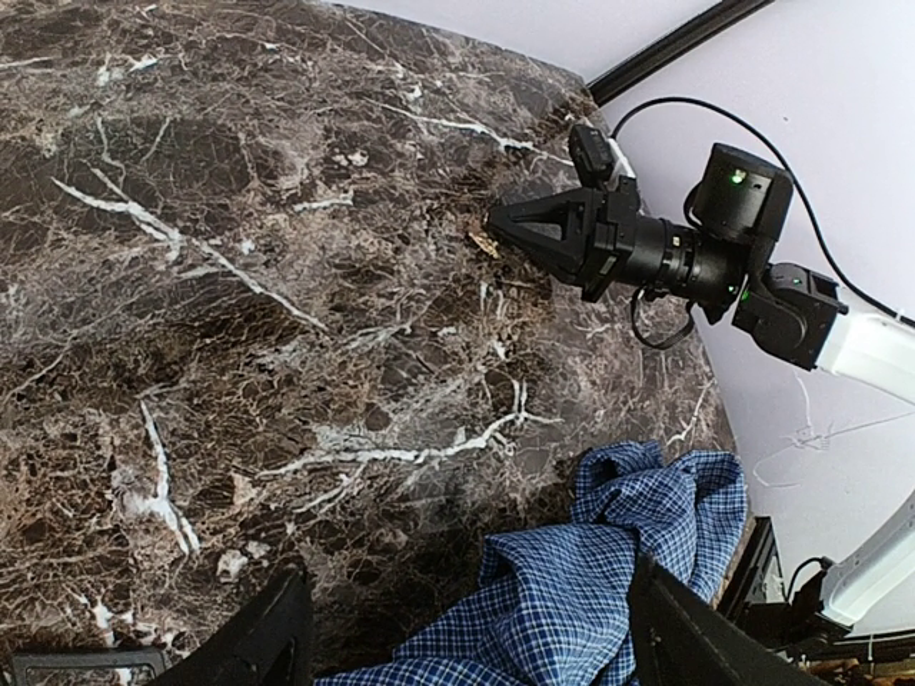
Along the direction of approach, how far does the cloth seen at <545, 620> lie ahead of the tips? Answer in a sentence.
Only counting the approach direction, the cloth seen at <545, 620> is forward of the fingertip plane by 0.06 meters.
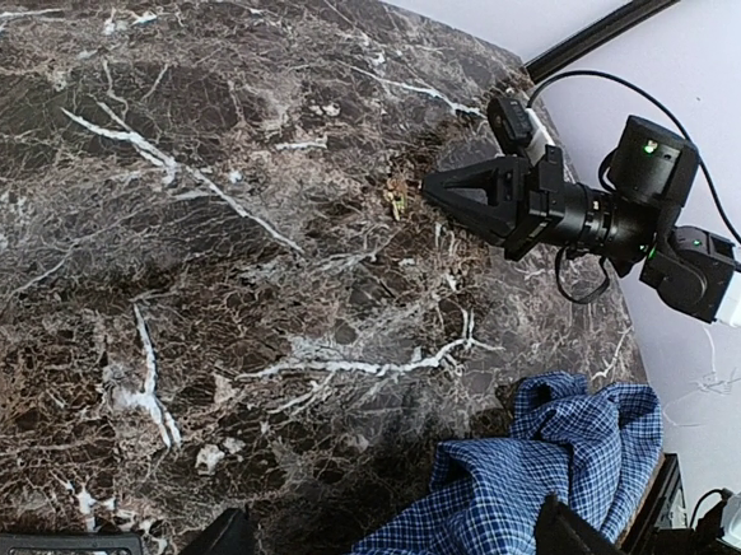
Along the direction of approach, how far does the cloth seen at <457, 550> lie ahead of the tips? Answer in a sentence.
Only counting the approach direction, the cloth seen at <457, 550> is forward of the fingertip plane by 0.06 meters.
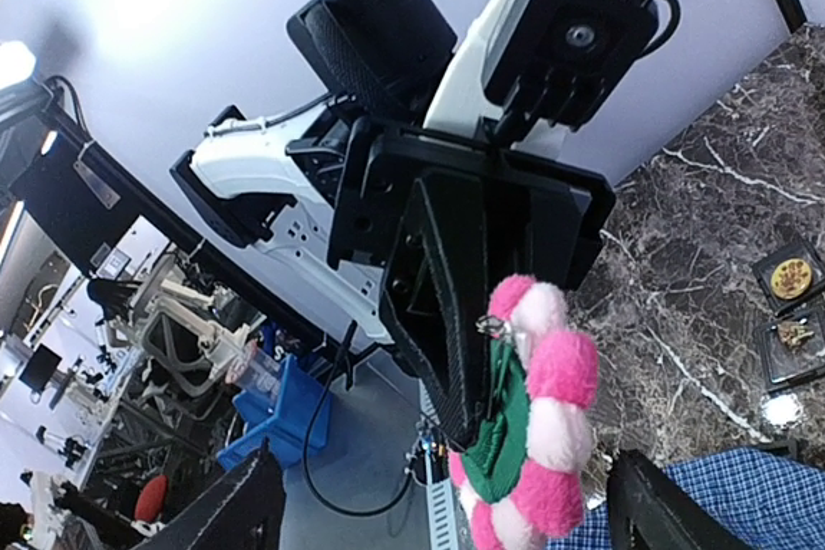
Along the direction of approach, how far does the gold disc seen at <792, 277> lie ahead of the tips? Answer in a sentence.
Only counting the approach direction, the gold disc seen at <792, 277> is forward of the fingertip plane by 0.27 meters.
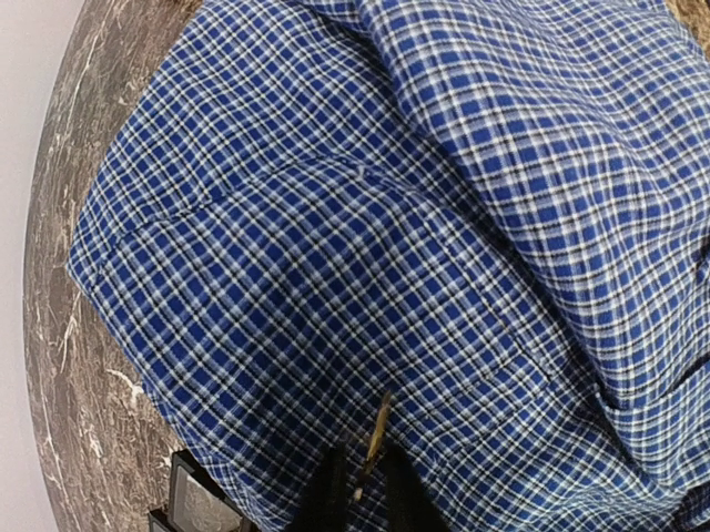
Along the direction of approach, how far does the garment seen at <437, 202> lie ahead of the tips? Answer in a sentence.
Only counting the approach direction, the garment seen at <437, 202> is forward of the fingertip plane by 0.04 meters.
